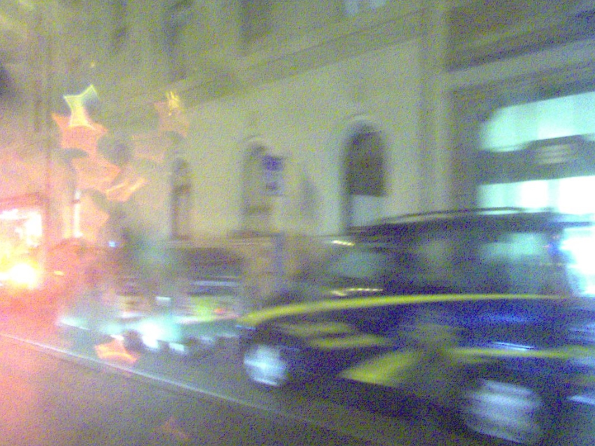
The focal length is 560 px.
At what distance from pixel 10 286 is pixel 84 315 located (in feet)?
22.1

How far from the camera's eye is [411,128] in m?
9.02

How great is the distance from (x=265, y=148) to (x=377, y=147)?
7.94 feet

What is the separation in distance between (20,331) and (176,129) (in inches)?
233

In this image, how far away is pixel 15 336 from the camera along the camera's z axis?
982cm

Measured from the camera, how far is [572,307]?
3.52m

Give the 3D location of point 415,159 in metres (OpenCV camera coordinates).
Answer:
(1.92, -1.00, 8.93)

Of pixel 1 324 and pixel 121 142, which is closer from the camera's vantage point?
pixel 1 324

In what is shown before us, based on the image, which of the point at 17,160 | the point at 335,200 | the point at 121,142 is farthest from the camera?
the point at 17,160

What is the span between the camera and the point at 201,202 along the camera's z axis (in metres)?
13.2

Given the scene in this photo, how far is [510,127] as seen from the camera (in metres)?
9.29

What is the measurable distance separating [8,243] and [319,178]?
17887mm

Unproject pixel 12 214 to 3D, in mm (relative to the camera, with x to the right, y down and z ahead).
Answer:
(-11794, -333, 24236)

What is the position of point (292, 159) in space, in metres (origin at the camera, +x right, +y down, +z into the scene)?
(-0.09, -1.20, 10.92)

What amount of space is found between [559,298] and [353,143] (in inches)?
290

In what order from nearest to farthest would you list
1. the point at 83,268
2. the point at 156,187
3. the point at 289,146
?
1. the point at 83,268
2. the point at 289,146
3. the point at 156,187

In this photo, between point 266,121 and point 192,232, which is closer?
point 266,121

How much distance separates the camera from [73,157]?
18.4 metres

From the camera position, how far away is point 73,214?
1906cm

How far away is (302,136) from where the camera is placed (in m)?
10.9

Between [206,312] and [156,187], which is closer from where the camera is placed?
[206,312]

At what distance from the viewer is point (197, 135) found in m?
13.4

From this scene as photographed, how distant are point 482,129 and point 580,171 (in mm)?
1584
